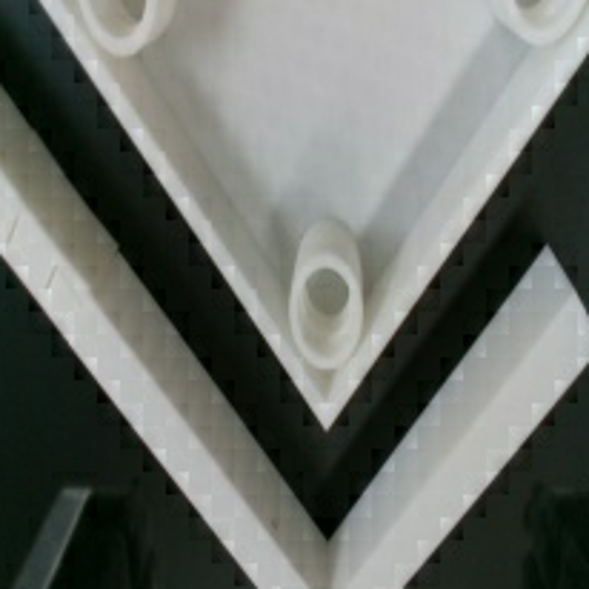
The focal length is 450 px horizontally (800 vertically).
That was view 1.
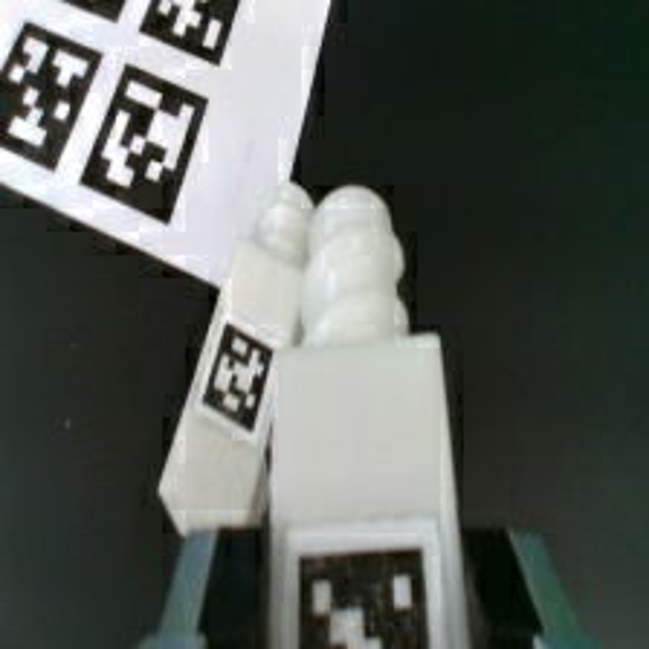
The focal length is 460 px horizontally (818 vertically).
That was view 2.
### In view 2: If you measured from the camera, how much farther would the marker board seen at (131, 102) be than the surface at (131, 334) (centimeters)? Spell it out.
Four centimetres.

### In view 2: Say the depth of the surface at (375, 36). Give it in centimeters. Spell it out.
Twenty-six centimetres.

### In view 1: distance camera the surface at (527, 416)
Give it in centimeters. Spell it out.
Twenty centimetres.

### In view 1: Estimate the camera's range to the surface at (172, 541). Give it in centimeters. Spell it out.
Twenty-eight centimetres.

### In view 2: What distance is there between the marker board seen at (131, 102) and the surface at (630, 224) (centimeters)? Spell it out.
Twenty-six centimetres.

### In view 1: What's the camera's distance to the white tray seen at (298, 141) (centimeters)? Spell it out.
Twenty-one centimetres.

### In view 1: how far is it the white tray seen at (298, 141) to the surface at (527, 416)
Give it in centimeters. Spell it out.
Thirteen centimetres.

